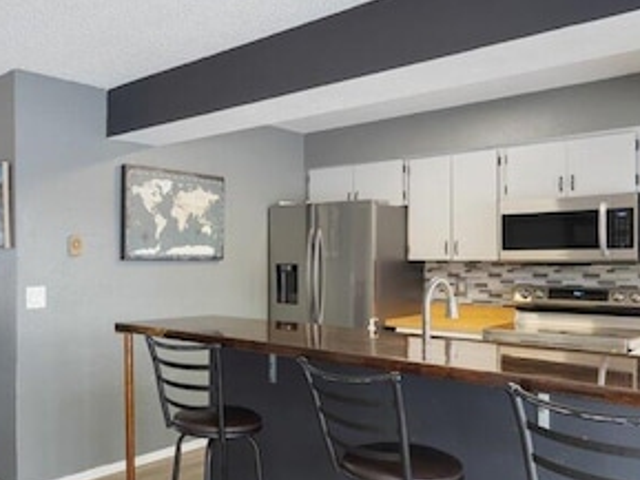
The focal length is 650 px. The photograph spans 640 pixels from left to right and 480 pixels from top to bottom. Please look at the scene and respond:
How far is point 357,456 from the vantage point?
2.16 m

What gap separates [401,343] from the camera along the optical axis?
8.11 ft

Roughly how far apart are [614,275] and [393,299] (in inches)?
53.2

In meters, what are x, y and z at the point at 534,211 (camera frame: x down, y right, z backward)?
(-0.17, 1.27, -4.41)

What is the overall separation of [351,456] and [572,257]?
101 inches

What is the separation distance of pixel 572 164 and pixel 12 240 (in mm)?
3402

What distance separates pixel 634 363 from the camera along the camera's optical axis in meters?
2.20

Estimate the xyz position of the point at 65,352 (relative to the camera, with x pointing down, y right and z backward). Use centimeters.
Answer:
(66, -149, -353)

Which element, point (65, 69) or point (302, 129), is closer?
point (65, 69)

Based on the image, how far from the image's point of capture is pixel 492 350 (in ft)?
7.80

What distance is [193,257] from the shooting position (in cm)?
441

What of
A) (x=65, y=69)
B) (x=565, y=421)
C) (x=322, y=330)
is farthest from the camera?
(x=65, y=69)

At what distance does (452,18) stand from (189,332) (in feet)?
5.14

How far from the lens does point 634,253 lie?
4123 mm

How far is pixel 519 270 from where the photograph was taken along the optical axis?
4807mm

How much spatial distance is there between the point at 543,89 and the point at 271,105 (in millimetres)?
2110

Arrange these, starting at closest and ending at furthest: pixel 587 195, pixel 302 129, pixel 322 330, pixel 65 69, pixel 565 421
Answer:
1. pixel 565 421
2. pixel 322 330
3. pixel 65 69
4. pixel 587 195
5. pixel 302 129

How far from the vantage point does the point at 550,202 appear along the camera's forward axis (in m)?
4.37

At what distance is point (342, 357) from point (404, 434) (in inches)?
13.0

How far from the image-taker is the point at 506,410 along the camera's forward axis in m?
2.33

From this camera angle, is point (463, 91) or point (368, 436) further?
point (463, 91)

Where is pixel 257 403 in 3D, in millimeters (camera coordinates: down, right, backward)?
(760, -303, -2977)

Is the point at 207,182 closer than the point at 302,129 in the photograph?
Yes
